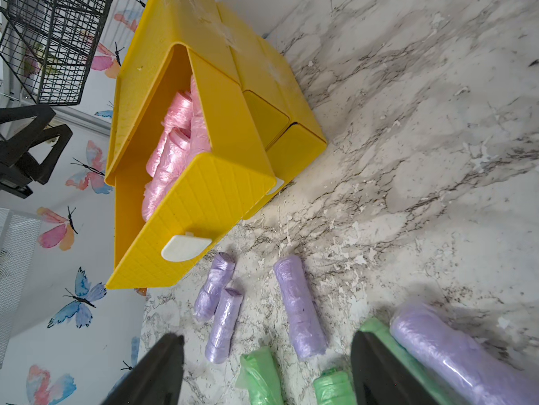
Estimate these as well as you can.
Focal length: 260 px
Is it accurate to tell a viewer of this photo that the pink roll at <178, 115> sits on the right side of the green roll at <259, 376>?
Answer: no
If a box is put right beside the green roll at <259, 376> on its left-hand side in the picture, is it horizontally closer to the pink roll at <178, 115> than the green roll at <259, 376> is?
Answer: yes
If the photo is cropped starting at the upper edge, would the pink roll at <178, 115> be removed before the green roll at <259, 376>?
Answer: yes
